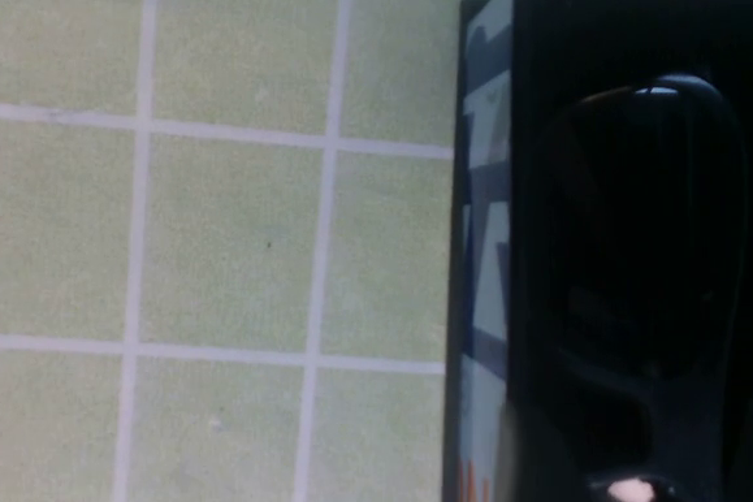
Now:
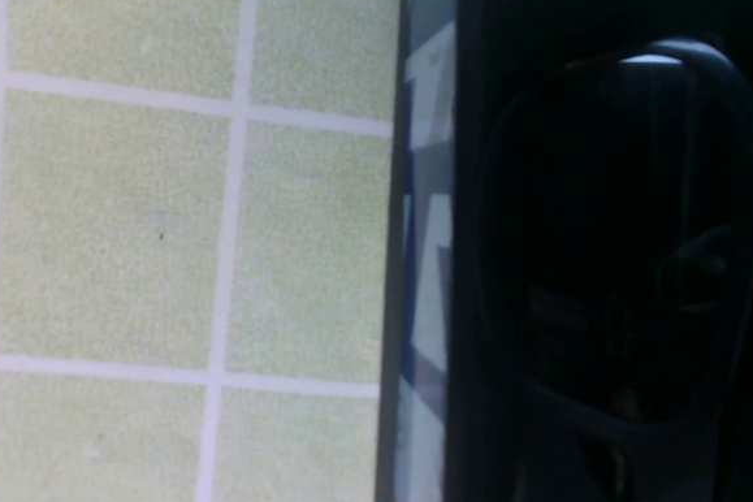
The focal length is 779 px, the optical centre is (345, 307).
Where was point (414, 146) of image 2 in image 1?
[472, 166]
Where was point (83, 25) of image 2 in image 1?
[209, 80]
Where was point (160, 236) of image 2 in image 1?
[268, 245]
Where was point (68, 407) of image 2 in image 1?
[196, 385]
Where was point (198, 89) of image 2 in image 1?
[298, 127]
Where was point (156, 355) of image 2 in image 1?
[265, 342]
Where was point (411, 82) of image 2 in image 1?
[469, 116]
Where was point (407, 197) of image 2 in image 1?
[467, 206]
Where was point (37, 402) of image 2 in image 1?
[172, 381]
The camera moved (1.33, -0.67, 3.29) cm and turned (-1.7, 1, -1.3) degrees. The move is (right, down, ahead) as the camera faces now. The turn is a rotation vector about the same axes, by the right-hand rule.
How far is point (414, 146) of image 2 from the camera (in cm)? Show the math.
Match in image 1: (472, 166)
Lens distortion: small
Without the rotation = (472, 166) rotated by (1.7, -1, 1.3) degrees = (462, 145)
Disparity in x = 462 − 414 = 48 px
Pixels from centre = 462 − 345 = 117 px
Depth = (focal length × move right − pixels from centre × move ahead) ÷ disparity = (779 × 1.33 − 117 × 3.29) ÷ 48 = (1036.07 − 384.93) ÷ 48 = 651.14 ÷ 48 = 13.6 cm
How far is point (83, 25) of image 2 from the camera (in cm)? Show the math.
Match in image 1: (209, 80)
Lens distortion: small
Without the rotation = (209, 80) rotated by (1.7, -1, 1.3) degrees = (199, 51)
Disparity in x = 199 − 83 = 116 px
Pixels from centre = 199 − 345 = -146 px
Depth = (focal length × move right − pixels from centre × move ahead) ÷ disparity = (779 × 1.33 − (-146) × 3.29) ÷ 116 = (1036.07 − (-480.34)) ÷ 116 = 1516.41 ÷ 116 = 13.1 cm
